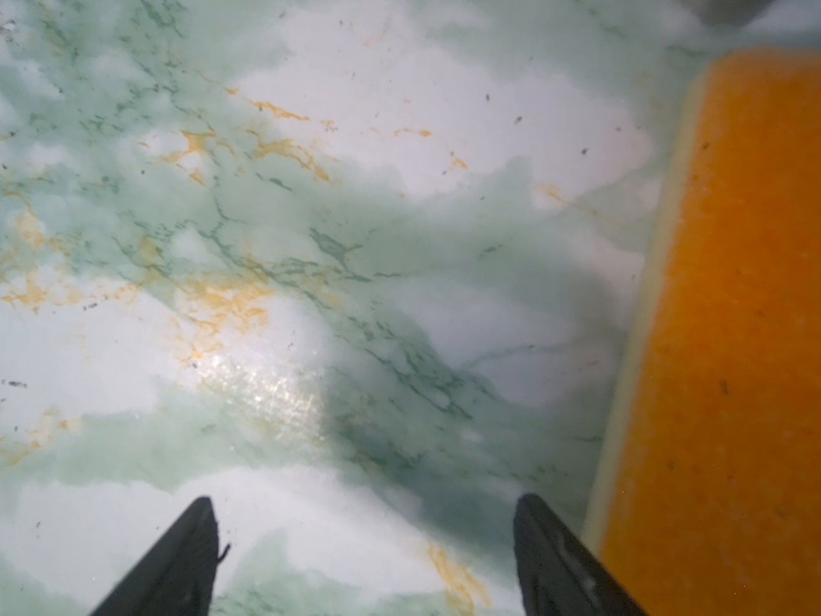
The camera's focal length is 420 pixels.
Is the orange foam sponge seen at 763,509 to the gripper's left or to its right?
=> It's right for the orange foam sponge seen at 763,509.
In the wrist-mounted camera's frame, is an up or a down shift needed to point at the orange foam sponge seen at 763,509?
=> Direction: up.
Estimate the camera's range to the orange foam sponge seen at 763,509. No need to be exact.
=> Somewhere near 82 mm.
